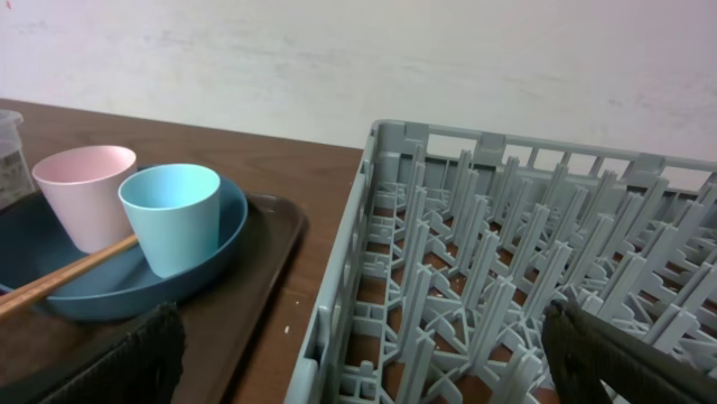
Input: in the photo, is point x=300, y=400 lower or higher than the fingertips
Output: In the photo, point x=300, y=400 appears lower than the fingertips.
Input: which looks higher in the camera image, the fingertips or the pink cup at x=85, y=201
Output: The pink cup at x=85, y=201 is higher in the camera image.
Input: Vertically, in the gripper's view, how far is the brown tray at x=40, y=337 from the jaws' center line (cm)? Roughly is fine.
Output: You need 13 cm down.
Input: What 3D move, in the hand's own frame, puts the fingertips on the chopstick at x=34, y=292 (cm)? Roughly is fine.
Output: Move the gripper 20 cm to the left, 8 cm down and 11 cm forward.
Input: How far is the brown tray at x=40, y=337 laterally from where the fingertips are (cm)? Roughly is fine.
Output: Probably 23 cm to the left.
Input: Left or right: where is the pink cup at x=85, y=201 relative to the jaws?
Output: For the pink cup at x=85, y=201, it's left.
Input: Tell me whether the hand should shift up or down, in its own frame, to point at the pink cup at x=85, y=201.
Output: In the gripper's frame, the vertical direction toward the pink cup at x=85, y=201 is down.
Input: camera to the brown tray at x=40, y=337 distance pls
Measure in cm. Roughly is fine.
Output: Its depth is about 27 cm.
